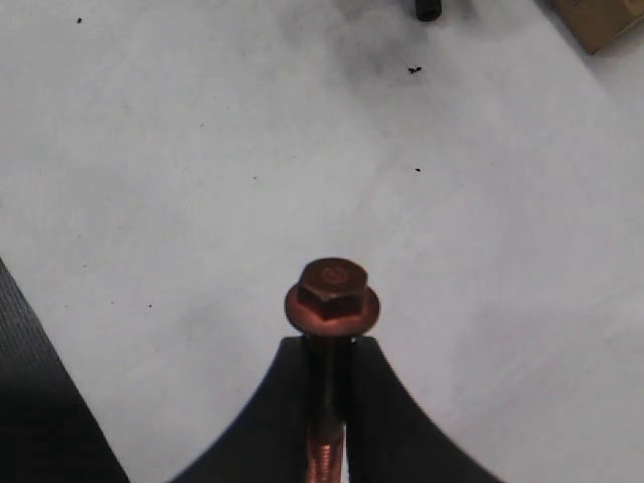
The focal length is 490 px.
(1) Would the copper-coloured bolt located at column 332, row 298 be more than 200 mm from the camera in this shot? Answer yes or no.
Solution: No
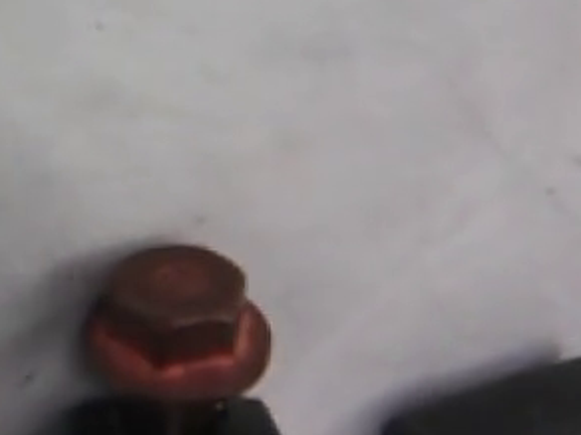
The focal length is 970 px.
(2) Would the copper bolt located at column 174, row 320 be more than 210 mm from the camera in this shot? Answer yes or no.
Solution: No
